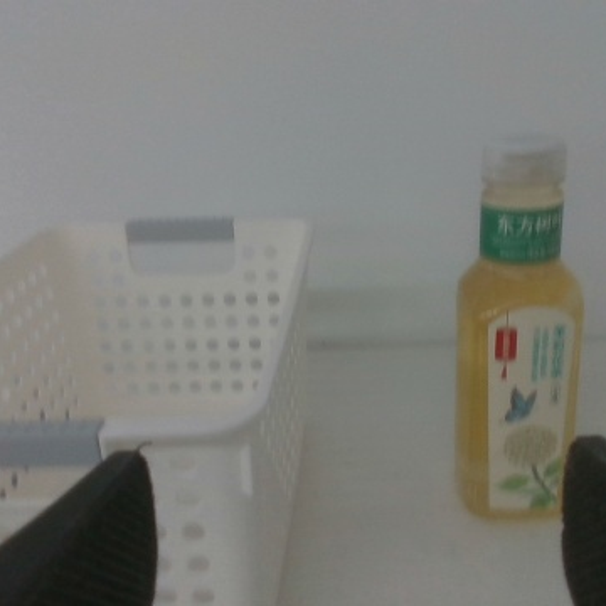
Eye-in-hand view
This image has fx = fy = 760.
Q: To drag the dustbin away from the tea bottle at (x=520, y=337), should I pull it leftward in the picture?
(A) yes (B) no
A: (A)
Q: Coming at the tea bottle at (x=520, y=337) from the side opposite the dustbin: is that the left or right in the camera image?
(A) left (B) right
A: (B)
